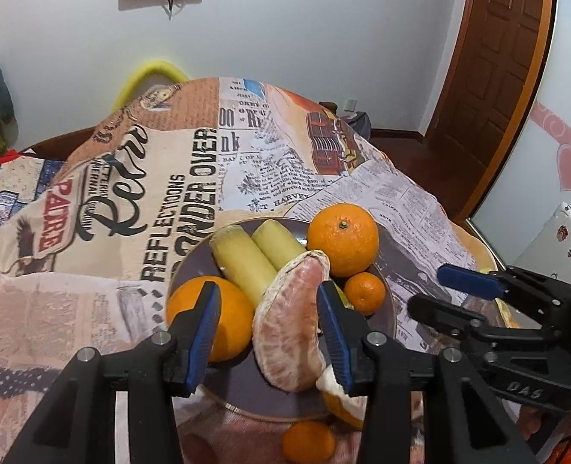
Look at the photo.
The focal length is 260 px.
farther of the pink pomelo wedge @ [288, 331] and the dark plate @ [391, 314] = The dark plate.
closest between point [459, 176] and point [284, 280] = Point [284, 280].
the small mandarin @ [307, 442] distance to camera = 124 millimeters.
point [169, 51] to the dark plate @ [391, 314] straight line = 1407 millimeters.
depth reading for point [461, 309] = 124 millimeters.
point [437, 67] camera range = 1627 millimeters.
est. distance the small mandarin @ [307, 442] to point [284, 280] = 111 millimeters.
